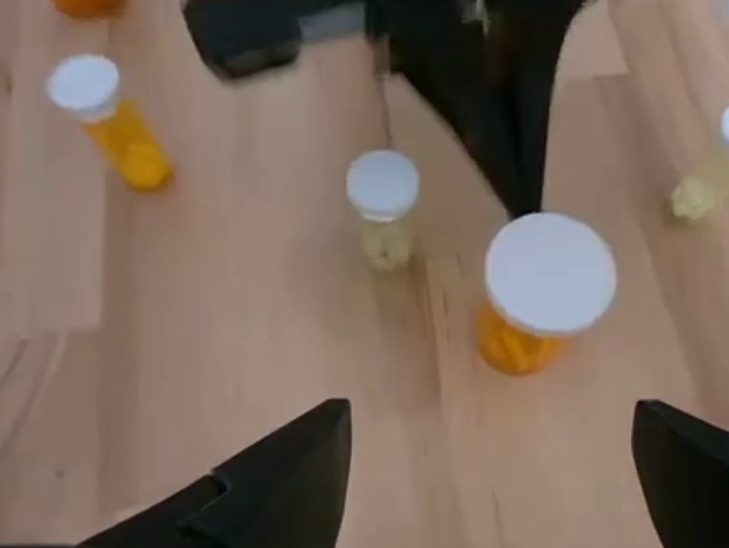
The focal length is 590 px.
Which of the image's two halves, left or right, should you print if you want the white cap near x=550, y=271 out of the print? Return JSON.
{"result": "left"}
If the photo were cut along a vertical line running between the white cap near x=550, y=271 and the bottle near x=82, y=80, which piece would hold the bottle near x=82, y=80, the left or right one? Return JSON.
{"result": "left"}
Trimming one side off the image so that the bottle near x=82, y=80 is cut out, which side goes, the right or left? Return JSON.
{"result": "left"}
